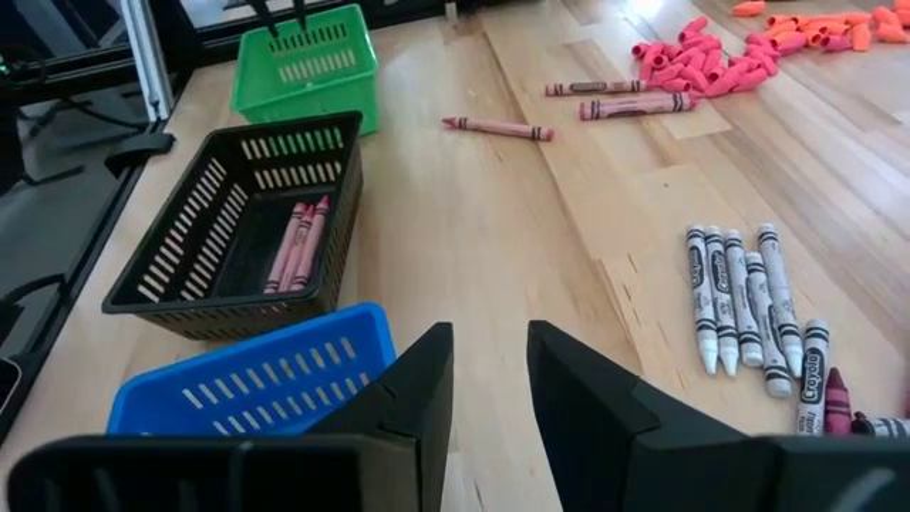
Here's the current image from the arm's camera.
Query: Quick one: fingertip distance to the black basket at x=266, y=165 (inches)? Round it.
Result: 11 inches
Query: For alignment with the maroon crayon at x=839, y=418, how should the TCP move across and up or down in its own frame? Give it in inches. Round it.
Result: right 6 inches, down 3 inches
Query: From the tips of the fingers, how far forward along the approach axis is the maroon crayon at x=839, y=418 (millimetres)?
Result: 55 millimetres
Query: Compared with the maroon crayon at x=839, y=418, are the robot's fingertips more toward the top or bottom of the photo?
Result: top
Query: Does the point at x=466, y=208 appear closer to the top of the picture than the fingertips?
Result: yes
